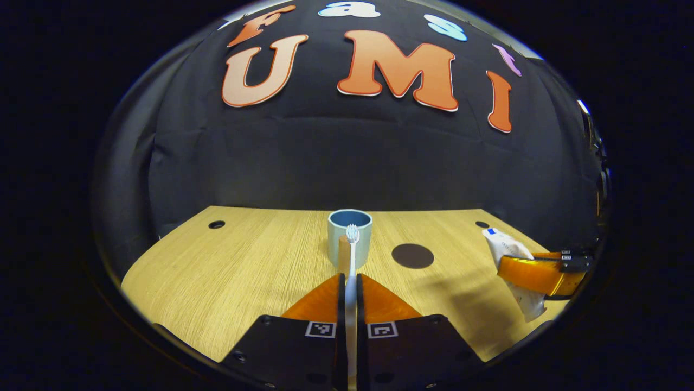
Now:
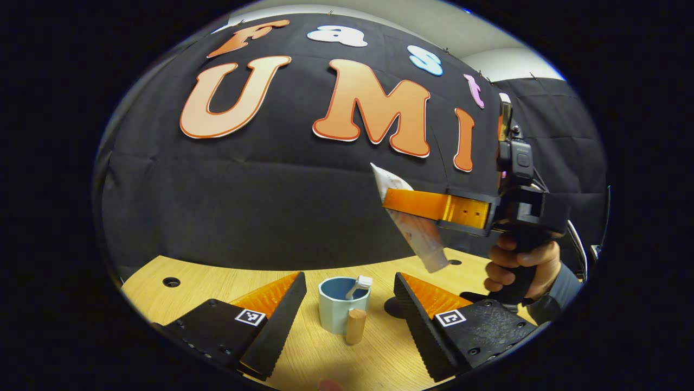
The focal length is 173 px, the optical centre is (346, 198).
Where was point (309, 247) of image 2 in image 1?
[340, 190]
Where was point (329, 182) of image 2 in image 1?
[357, 132]
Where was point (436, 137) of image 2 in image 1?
[467, 96]
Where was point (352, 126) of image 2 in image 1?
[373, 83]
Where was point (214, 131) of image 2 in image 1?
[254, 99]
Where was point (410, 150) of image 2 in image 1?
[436, 104]
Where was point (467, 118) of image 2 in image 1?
[502, 81]
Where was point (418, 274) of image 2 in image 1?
[440, 228]
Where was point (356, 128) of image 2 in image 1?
[378, 84]
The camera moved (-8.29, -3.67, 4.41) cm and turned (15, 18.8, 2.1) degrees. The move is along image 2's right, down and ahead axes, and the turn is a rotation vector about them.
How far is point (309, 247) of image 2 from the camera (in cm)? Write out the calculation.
Same point in image 1: (340, 190)
Lens distortion: too large to triangulate
Depth: about 41.6 cm
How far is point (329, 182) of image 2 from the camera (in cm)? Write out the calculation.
Same point in image 1: (357, 132)
Lens distortion: too large to triangulate
Depth: about 40.1 cm
